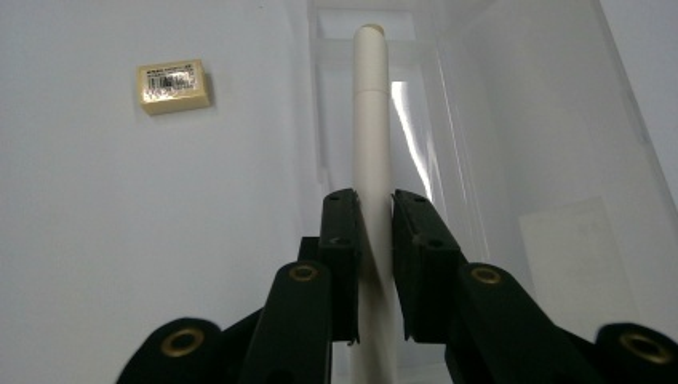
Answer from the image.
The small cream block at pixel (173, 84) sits 17.7 centimetres from the camera.
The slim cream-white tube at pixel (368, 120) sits 10.6 centimetres from the camera.
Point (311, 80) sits 20.1 centimetres from the camera.
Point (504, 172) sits 19.8 centimetres from the camera.
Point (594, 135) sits 21.2 centimetres from the camera.
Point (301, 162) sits 18.6 centimetres from the camera.
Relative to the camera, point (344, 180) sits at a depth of 18.6 centimetres.
